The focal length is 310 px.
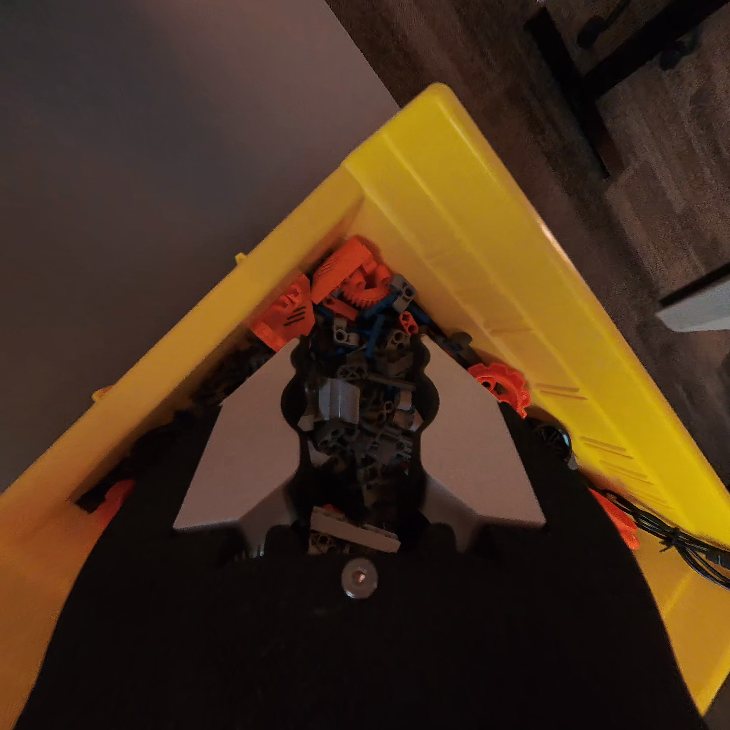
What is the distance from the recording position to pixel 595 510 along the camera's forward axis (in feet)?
0.21

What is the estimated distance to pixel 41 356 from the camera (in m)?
0.15

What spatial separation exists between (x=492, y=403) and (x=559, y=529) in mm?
38

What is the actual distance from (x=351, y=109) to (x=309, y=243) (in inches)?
4.24

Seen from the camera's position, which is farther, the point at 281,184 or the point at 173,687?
the point at 281,184

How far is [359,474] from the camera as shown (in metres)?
0.17

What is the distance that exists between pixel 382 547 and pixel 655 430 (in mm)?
141

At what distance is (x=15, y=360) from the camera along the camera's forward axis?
145 mm

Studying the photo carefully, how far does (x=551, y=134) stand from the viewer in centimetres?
104.5

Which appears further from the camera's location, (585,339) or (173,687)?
(585,339)

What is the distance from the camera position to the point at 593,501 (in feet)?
0.22

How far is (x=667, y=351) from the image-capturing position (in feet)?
4.24

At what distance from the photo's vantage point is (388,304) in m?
0.17

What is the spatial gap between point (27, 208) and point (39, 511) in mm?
135

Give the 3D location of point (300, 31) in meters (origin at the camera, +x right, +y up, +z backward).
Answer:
(-0.035, 0.180, -0.166)

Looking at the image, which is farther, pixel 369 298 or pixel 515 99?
pixel 515 99

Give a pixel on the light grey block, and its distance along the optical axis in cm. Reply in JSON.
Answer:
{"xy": [340, 399], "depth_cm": 15.9}

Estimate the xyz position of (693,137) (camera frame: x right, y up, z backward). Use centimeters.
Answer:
(130.9, 90.6, -122.2)
